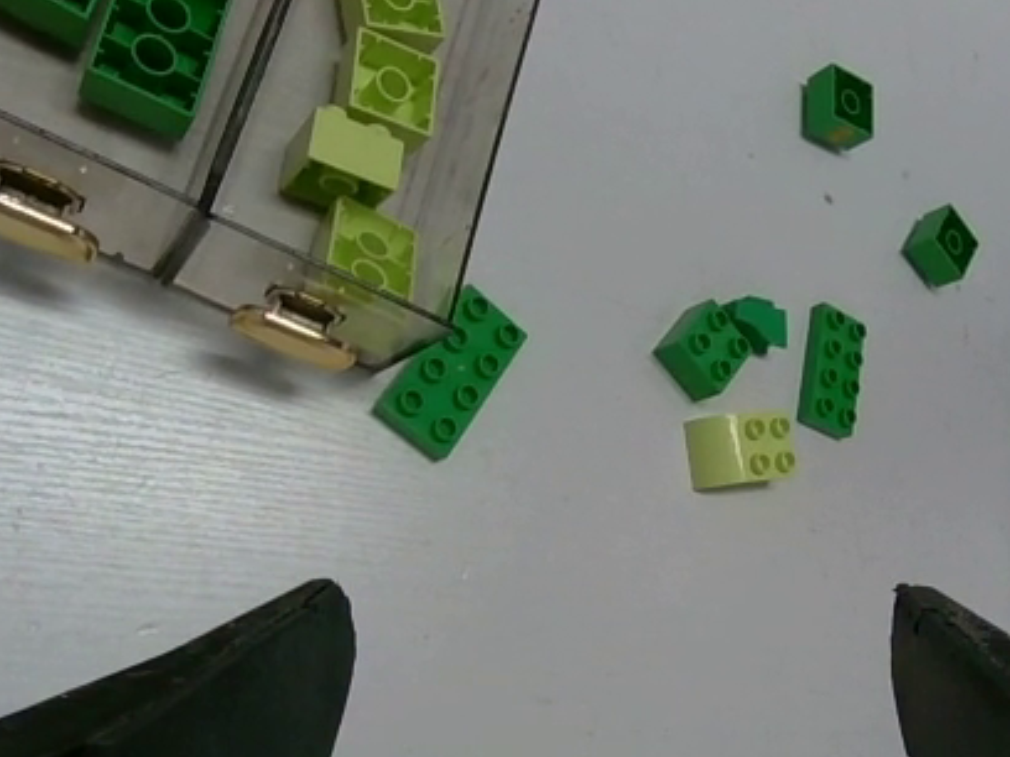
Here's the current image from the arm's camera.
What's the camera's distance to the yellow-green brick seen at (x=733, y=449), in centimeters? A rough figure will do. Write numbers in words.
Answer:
forty-four centimetres
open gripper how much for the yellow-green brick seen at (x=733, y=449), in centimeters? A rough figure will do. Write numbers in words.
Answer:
three centimetres
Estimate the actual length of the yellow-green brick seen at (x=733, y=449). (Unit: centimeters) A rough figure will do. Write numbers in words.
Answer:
five centimetres
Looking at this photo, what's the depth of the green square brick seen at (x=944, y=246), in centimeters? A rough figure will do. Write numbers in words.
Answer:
fifty-five centimetres
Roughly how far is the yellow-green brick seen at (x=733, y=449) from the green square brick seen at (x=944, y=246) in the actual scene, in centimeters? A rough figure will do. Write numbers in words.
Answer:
twenty-one centimetres
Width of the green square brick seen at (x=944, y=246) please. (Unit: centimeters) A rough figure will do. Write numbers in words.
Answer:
four centimetres
